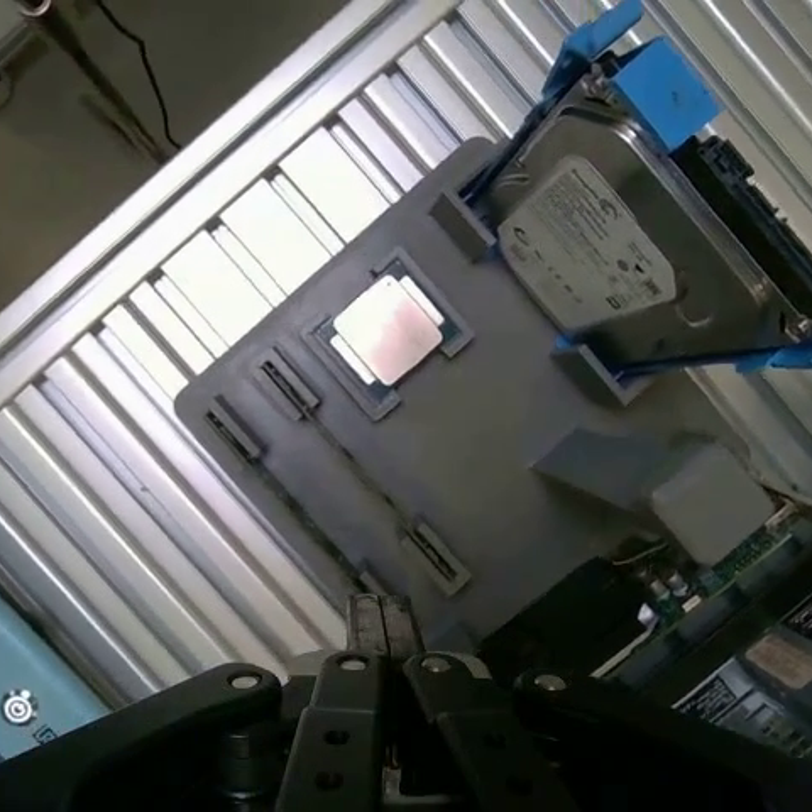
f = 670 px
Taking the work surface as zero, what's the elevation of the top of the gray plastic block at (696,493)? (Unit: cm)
About 14.7 cm
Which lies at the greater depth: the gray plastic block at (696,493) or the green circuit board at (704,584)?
The green circuit board
